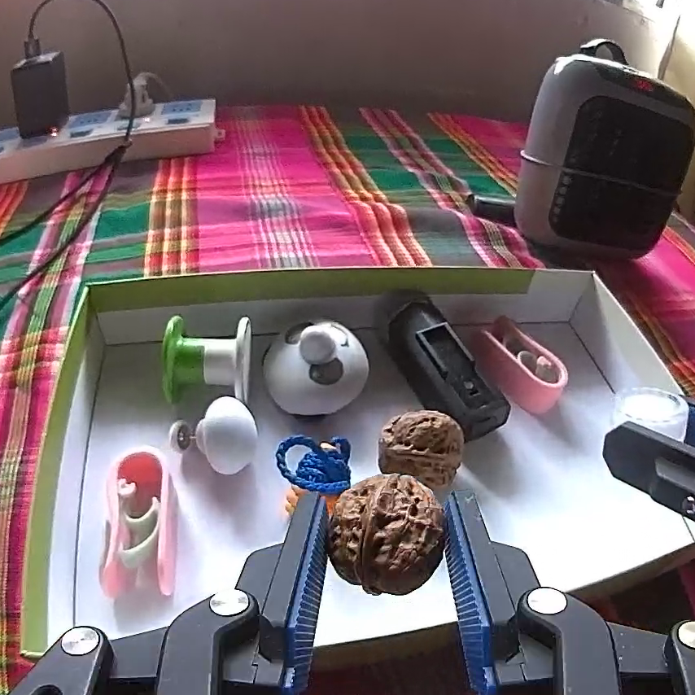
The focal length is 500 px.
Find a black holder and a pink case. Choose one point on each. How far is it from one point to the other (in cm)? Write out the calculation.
Black holder: pixel (448, 371), depth: about 19.5 cm
Pink case: pixel (522, 363), depth: about 21.9 cm
Difference in the image plane: about 3.7 cm
Depth difference = 21.9 - 19.5 = 2.4 cm
Straight-line distance = sqrt(difference in the image plane^2 + depth difference^2) = sqrt(3.7^2 + 2.4^2) = 4.4 cm
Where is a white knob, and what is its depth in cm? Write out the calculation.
Position in the image: (229, 424)
Edge pixels: (207, 407), (249, 465)
Apparent span = sqrt((249 - 207)^2 + (465 - 407)^2) = 72 px
True span: about 2.4 cm
Depth = focal length * true span / apparent span = 500 * 2.4 / 72 = 16.7 cm
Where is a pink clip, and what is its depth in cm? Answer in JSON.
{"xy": [137, 534], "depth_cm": 13.7}
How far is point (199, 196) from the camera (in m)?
0.297
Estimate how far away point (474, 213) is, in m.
0.335
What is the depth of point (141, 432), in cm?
17.5
